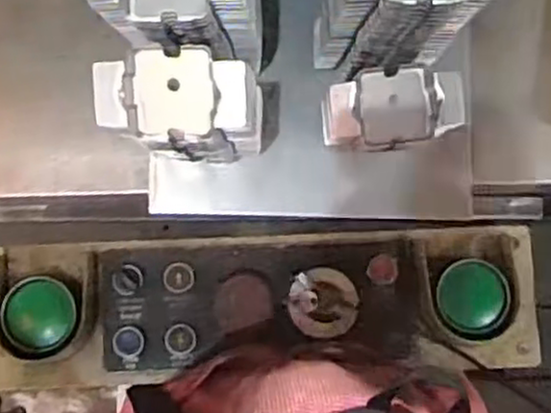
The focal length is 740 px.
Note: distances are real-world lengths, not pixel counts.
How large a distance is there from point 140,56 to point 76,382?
0.409 metres

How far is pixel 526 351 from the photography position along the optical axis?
29.09 inches

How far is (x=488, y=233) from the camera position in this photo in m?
0.759

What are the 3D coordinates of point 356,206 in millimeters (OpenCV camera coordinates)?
(68, 0, 628)

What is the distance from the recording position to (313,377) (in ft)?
1.790

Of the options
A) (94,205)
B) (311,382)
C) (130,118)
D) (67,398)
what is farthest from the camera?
(67,398)

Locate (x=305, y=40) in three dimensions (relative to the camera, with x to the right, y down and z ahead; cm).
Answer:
(2.4, -13.4, 60.3)

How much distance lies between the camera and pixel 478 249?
755 mm

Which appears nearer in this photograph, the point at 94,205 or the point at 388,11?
the point at 388,11

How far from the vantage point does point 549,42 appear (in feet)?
2.059

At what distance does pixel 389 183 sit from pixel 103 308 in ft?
1.027

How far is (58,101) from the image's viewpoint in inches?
24.35

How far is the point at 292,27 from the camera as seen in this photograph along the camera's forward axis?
1.991 feet

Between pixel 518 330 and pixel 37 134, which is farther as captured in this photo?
pixel 518 330

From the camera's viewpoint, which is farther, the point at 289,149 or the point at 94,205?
the point at 94,205

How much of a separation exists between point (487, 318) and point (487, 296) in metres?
0.021

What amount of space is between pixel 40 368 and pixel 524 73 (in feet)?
1.723

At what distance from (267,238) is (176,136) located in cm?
29.9

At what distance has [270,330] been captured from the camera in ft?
2.419

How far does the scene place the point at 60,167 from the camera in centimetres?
62.1

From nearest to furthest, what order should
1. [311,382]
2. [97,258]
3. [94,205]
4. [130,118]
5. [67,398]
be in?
[130,118], [311,382], [97,258], [94,205], [67,398]

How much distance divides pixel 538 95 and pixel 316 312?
0.917 ft

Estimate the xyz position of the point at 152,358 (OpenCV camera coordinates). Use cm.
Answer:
(-12.3, 15.2, 73.0)
